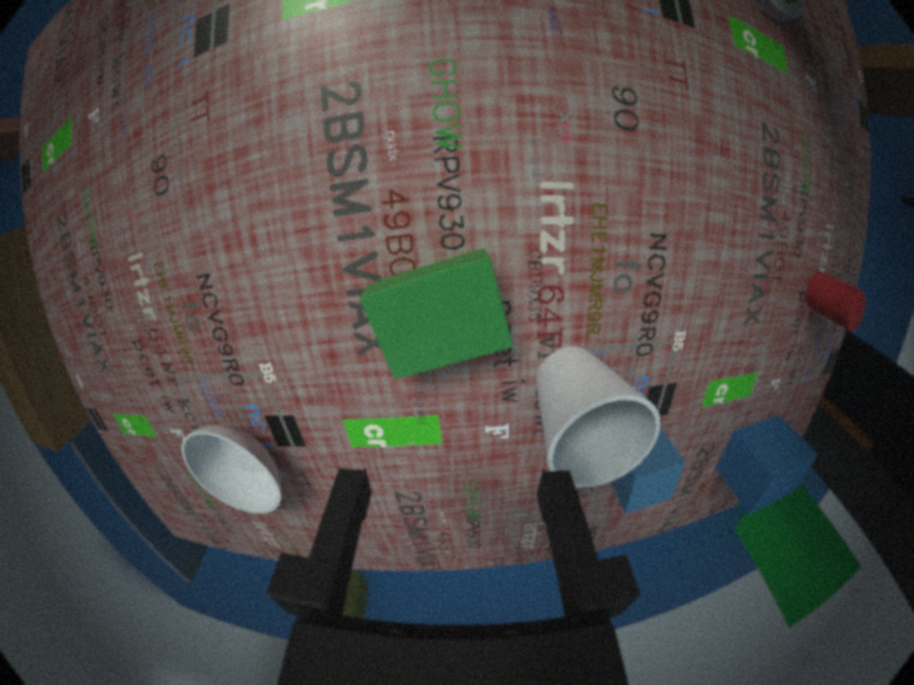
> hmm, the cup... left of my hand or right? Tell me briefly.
Right.
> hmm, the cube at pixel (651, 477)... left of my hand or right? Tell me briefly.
Right.
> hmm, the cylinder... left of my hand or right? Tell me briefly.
Right.
